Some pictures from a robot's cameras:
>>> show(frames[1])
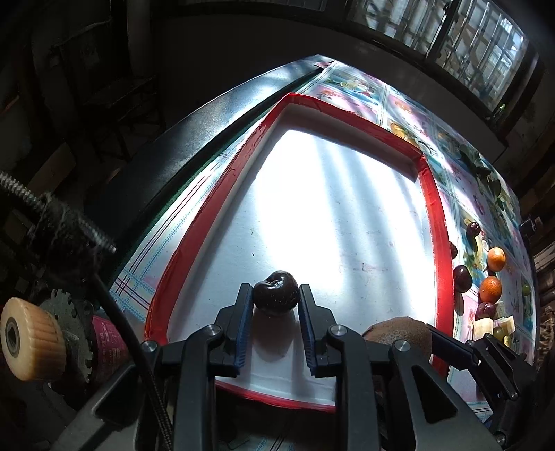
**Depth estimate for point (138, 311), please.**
roughly 117 millimetres

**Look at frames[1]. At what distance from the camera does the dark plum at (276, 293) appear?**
roughly 116 millimetres

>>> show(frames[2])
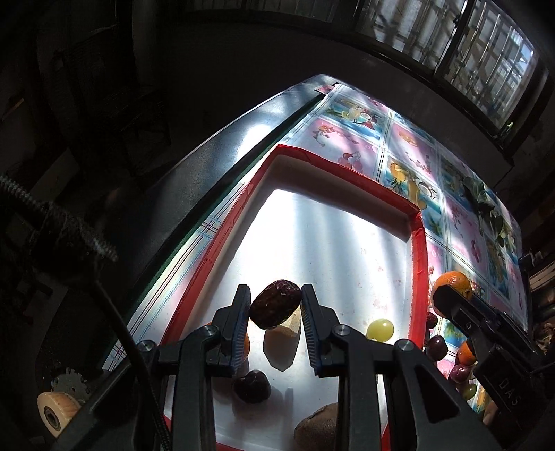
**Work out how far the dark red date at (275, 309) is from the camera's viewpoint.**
roughly 109 millimetres

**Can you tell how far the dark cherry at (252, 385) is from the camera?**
roughly 118 millimetres

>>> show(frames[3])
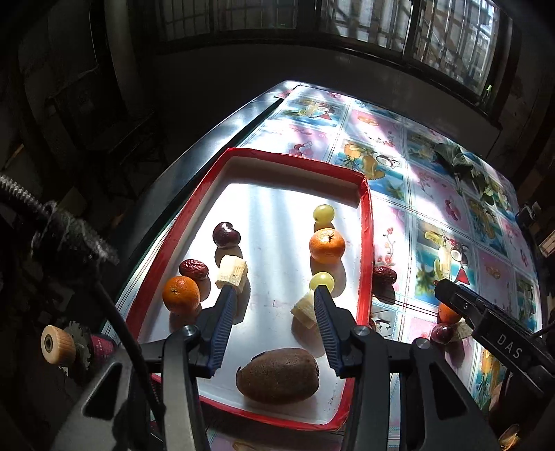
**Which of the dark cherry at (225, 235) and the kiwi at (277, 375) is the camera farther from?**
the dark cherry

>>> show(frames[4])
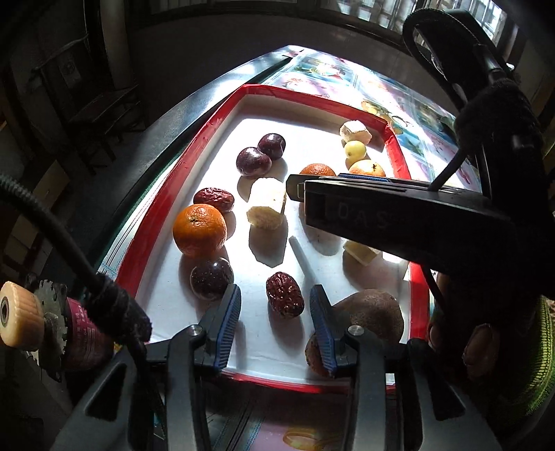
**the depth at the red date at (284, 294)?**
roughly 120 millimetres

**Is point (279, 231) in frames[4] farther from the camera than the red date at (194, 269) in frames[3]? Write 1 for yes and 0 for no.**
0

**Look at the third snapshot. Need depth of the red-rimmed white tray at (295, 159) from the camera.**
roughly 278 millimetres

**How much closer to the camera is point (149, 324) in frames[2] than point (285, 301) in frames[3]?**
51 millimetres

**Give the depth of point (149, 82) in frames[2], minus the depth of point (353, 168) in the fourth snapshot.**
903 millimetres

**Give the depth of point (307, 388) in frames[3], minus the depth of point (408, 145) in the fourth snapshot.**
-135 millimetres

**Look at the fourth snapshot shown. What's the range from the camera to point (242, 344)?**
roughly 122 millimetres

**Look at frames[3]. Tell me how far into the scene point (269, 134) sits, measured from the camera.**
roughly 365 millimetres

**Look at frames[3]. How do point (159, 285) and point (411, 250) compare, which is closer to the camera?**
point (159, 285)

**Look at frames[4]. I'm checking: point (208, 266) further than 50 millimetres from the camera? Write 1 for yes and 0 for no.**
1

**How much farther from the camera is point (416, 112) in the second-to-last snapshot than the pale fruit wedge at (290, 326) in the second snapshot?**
790 millimetres

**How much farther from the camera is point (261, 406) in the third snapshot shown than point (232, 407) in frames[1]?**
43 millimetres

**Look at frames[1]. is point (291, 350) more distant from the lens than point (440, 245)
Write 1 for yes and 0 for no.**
0

